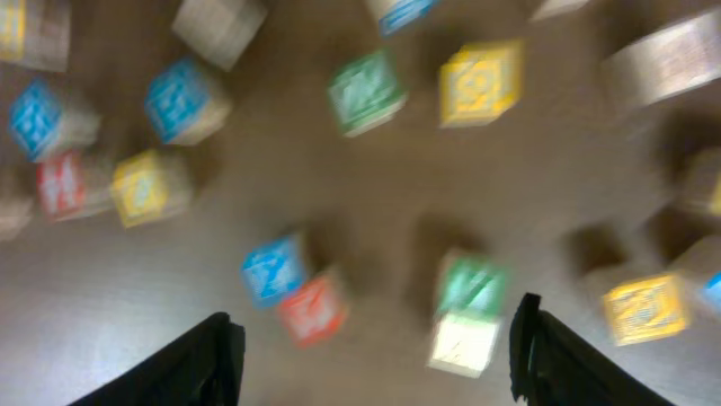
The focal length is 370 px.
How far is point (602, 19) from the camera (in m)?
0.208
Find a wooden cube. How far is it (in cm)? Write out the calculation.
Location: (53, 117)
Edge pixels: (24, 147), (81, 96)
Apparent span = √((81 - 24)² + (147 - 96)²) = 76 px
True span ≈ 5.0 cm
Depth = focal length × true span / apparent span = 370 × 5.0 / 76 = 24.3 cm
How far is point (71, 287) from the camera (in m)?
0.283
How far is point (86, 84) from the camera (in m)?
0.263
